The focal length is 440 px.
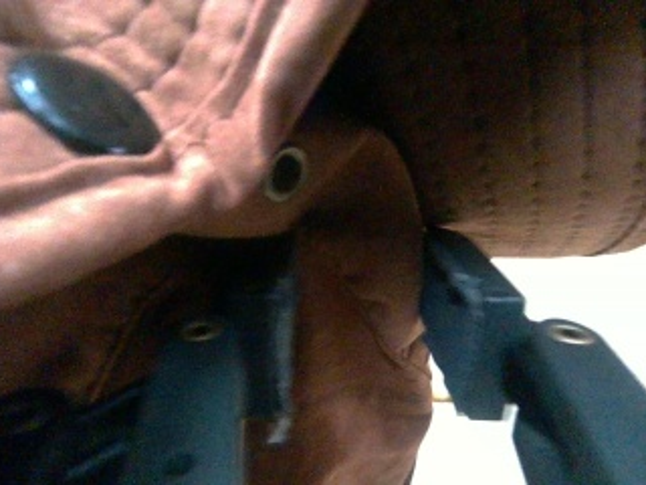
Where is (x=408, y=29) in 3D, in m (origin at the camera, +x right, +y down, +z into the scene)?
(0.017, -0.041, 0.085)

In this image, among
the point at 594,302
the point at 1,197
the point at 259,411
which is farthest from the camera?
the point at 594,302

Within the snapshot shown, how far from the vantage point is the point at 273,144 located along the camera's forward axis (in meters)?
0.065

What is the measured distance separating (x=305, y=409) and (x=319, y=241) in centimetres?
3.5

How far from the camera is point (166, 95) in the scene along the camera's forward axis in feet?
0.228

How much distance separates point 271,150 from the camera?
0.065 metres

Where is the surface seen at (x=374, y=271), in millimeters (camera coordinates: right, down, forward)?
(11, 6, 91)

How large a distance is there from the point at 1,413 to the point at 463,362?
0.073m

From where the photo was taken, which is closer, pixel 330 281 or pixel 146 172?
pixel 146 172

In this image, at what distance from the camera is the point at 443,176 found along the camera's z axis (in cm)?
8.8

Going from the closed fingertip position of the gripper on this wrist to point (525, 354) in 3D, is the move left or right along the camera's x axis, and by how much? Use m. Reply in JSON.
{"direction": "right", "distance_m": 0.026}

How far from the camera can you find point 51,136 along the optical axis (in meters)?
0.061

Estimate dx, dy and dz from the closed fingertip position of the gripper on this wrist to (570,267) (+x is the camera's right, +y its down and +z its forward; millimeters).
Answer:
(250, 20, 347)

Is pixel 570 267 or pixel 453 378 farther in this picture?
pixel 570 267

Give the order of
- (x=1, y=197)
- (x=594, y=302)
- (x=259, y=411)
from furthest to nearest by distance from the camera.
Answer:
(x=594, y=302) > (x=259, y=411) > (x=1, y=197)

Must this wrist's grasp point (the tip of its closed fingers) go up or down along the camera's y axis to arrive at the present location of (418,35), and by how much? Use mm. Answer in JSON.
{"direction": "up", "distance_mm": 48}

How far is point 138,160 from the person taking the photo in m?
0.063

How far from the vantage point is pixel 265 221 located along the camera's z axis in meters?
0.075

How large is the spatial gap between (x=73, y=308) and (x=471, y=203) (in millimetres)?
78

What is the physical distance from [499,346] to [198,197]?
55mm

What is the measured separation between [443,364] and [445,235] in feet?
0.086

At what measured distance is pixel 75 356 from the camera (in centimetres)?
7.4

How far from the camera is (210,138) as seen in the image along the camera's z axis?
67 mm

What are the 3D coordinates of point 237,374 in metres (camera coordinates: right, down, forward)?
(-0.012, 0.019, 0.061)

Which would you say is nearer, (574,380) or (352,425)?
(574,380)

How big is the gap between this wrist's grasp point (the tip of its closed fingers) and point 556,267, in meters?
0.423
